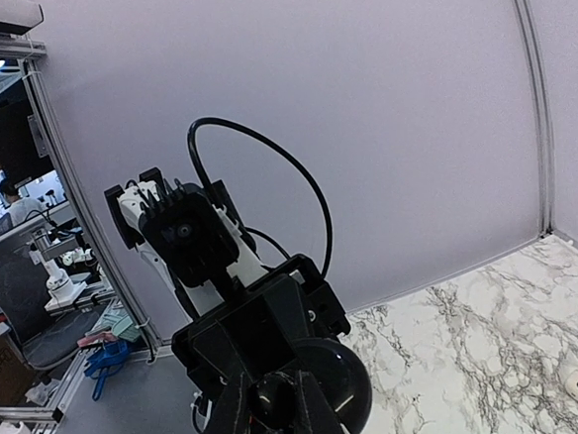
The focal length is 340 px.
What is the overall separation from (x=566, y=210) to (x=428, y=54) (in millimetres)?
500

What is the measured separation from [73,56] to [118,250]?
41.7cm

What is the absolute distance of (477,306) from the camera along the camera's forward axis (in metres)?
0.564

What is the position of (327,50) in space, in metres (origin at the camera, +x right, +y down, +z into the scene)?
(0.072, -0.301, 0.565)

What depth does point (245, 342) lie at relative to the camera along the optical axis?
0.600 ft

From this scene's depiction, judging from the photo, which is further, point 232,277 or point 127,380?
point 127,380

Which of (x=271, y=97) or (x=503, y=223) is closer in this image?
(x=271, y=97)

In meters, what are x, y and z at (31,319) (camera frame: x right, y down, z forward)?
(-1.546, 0.627, 1.582)

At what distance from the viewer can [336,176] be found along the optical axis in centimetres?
64.9

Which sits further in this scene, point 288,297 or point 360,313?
point 360,313

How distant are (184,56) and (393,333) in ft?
2.070

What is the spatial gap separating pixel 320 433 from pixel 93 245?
0.720 meters

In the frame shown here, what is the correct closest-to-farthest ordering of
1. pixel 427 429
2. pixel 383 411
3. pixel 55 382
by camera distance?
pixel 427 429
pixel 383 411
pixel 55 382

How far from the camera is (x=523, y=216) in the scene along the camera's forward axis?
0.717 metres

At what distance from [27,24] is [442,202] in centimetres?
88.5

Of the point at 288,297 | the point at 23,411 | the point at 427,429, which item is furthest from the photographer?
the point at 23,411

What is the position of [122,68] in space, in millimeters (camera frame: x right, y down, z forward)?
(-310, -279, 545)

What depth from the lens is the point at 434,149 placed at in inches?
25.44

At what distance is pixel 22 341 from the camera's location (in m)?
1.474

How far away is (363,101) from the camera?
0.604 meters

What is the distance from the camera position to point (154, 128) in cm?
58.9

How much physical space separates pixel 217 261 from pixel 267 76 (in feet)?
1.600

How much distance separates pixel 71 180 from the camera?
599mm
